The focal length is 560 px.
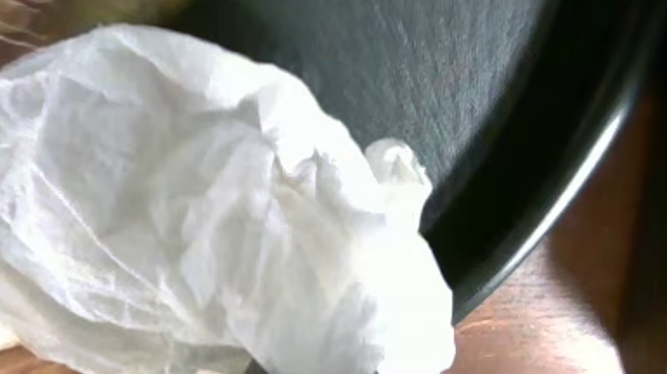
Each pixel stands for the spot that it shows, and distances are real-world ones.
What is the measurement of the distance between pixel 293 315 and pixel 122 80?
52mm

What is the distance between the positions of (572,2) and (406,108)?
4.4 cm

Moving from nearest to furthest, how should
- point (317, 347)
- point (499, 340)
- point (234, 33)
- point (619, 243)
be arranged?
point (317, 347) → point (234, 33) → point (619, 243) → point (499, 340)

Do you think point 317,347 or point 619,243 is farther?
point 619,243

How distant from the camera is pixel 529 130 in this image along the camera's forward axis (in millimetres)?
138

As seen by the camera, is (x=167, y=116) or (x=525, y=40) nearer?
(x=167, y=116)

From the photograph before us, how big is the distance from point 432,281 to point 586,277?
9.0cm

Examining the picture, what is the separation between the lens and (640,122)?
0.478 ft

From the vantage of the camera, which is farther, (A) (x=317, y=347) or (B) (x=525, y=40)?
(B) (x=525, y=40)

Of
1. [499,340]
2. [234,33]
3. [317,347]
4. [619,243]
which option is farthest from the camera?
[499,340]

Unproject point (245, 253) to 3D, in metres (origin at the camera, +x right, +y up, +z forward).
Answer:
(-0.015, -0.011, 0.094)

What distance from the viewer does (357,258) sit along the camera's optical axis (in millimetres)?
92

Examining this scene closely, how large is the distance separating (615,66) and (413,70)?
44 mm

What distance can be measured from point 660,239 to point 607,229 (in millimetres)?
14

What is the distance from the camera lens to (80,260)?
10.3 cm

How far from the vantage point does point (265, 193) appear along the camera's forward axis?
0.094 meters

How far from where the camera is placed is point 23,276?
108 mm

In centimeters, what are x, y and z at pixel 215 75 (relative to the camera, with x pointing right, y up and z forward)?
(-2.1, 2.0, 10.0)

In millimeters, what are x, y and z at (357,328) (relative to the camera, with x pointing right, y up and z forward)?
(4, -22, 89)

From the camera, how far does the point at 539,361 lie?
0.641 feet

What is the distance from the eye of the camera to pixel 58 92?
0.098 m

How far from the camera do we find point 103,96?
99mm
